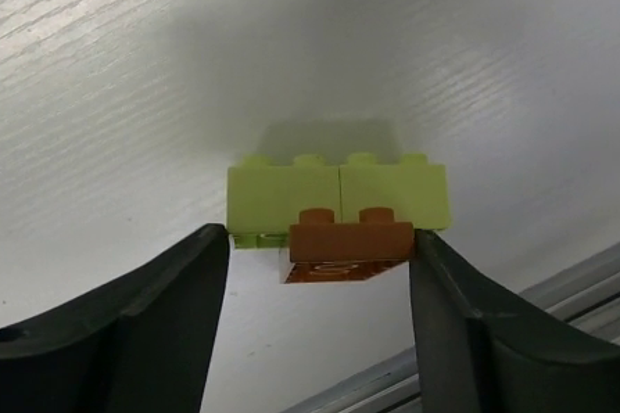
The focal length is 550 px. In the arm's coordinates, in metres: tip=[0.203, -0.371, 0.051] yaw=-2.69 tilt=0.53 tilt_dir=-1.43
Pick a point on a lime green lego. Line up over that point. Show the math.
Lime green lego: at (412, 186)
Where the gripper would land: (312, 239)
Error right in the picture ≈ 0.028 m
Error up in the picture ≈ 0.013 m
Picture right, in the arm's axes = (cos(yaw), sin(yaw)) = (cos(-2.69), sin(-2.69)) = (-0.900, -0.436)
Picture up, in the arm's axes = (-sin(yaw), cos(yaw)) = (0.436, -0.900)
Move = error right * picture right + error up * picture up = 0.028 * (-0.900, -0.436) + 0.013 * (0.436, -0.900) = (-0.020, -0.024) m
Target = tip + move = (0.203, -0.371) + (-0.020, -0.024) = (0.183, -0.395) m
Length of the move = sqrt((-0.020)^2 + (-0.024)^2) = 0.031 m
Lined up already (within 0.02 m)? 0.031 >= 0.02, so no
